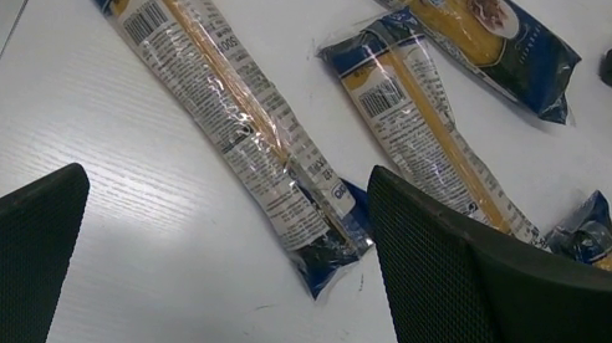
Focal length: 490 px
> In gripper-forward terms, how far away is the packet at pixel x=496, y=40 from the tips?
The forward distance from the fingertips along the tool axis to the packet at pixel x=496, y=40 is 0.23 metres.
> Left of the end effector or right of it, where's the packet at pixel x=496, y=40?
Horizontally, the packet at pixel x=496, y=40 is offset from the gripper to the right.
